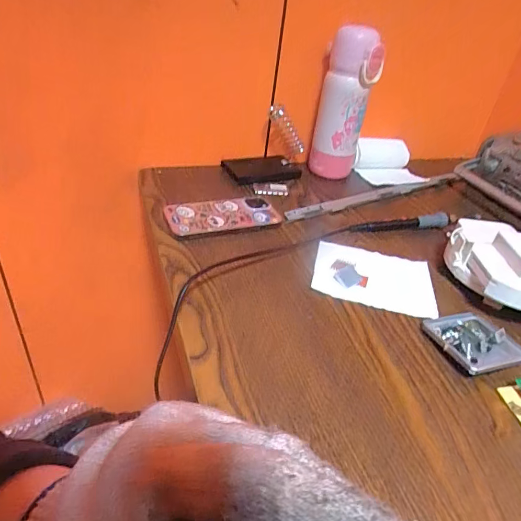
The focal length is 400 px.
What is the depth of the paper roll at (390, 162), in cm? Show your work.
Edges: (362, 178), (426, 178)
Actual size across the view: about 10.3 cm
Size in pixels = 426 - 362 = 64 px
Distance = focal length * actual size / size in pixels = 400 * 10.3 / 64 = 64.4 cm
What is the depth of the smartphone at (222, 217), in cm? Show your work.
Edges: (165, 221), (277, 211)
Actual size across the view: about 14.1 cm
Size in pixels = sqrt((277 - 165)^2 + (221 - 211)^2) = 112 px
Distance = focal length * actual size / size in pixels = 400 * 14.1 / 112 = 50.4 cm
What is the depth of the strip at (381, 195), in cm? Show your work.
Edges: (285, 217), (456, 176)
Actual size across the view: about 26.6 cm
Size in pixels = sqrt((456 - 285)^2 + (217 - 176)^2) = 176 px
Distance = focal length * actual size / size in pixels = 400 * 26.6 / 176 = 60.5 cm
